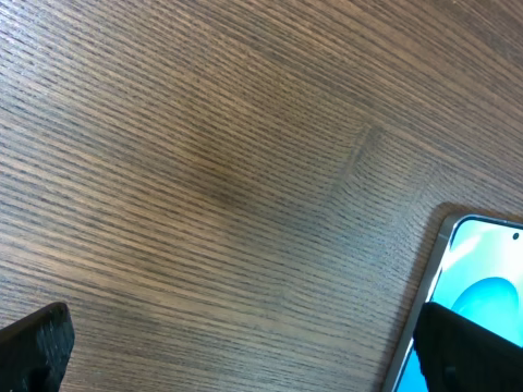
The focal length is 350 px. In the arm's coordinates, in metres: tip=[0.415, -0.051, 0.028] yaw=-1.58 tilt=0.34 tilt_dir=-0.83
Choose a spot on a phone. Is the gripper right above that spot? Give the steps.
Phone: at (497, 257)
Going straight down, the gripper lands at: (217, 262)
Gap right in the image ≈ 0.127 m
Gap up in the image ≈ -0.008 m
Image right, in the arm's axes = (cos(yaw), sin(yaw)) = (cos(-1.58), sin(-1.58)) = (-0.009, -1.000)
Image up, in the arm's axes = (-sin(yaw), cos(yaw)) = (1.000, -0.009)
Move = gap right * image right + gap up * image up = 0.127 * (-0.009, -1.000) + (-0.008) * (1.000, -0.009) = (-0.009, -0.127) m
New position = tip + move = (0.415, -0.051) + (-0.009, -0.127) = (0.406, -0.178) m
Distance to move = sqrt((-0.009)^2 + (-0.127)^2) = 0.127 m
Lined up (within 0.02 m)? 0.127 >= 0.02, so no
